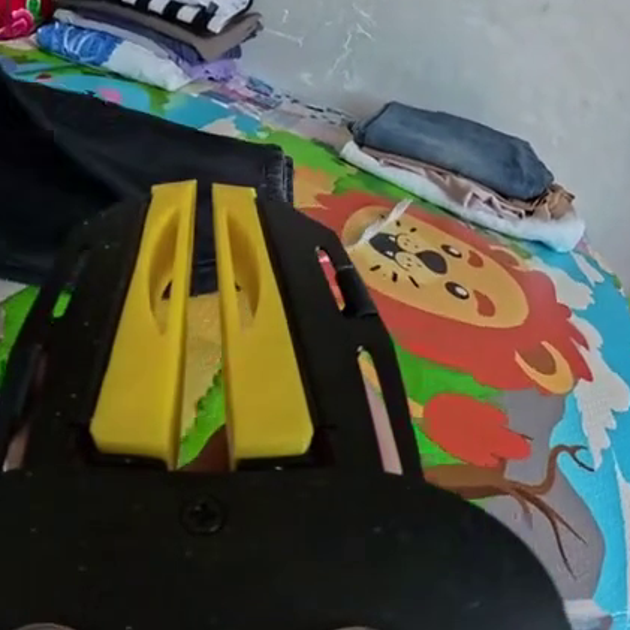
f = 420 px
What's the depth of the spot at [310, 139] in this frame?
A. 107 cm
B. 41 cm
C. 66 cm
A
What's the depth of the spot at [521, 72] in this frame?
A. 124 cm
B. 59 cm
A
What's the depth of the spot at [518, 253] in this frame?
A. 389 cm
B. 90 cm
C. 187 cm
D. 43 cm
B
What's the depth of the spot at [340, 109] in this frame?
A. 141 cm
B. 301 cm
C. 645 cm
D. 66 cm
A
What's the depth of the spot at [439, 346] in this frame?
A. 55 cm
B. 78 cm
A
